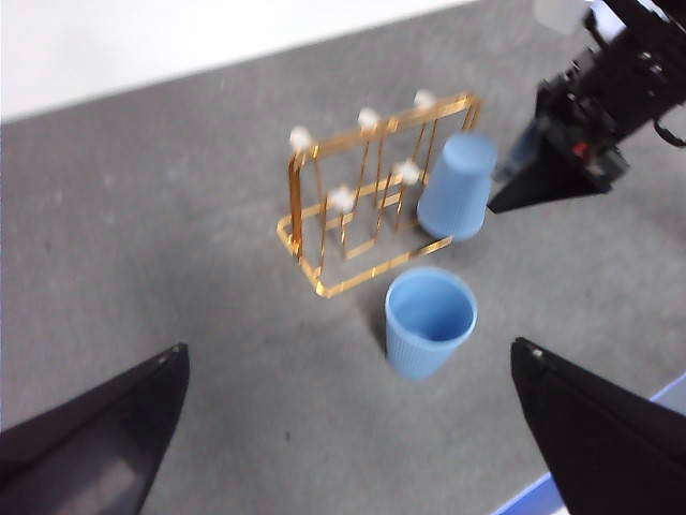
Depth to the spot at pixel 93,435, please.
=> 3.5 in
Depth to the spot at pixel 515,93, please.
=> 33.0 in
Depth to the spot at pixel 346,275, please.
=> 23.4 in
